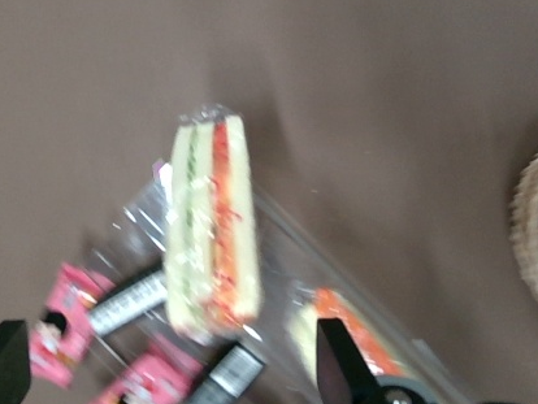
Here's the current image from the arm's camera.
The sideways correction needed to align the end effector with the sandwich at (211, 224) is 11 mm right.
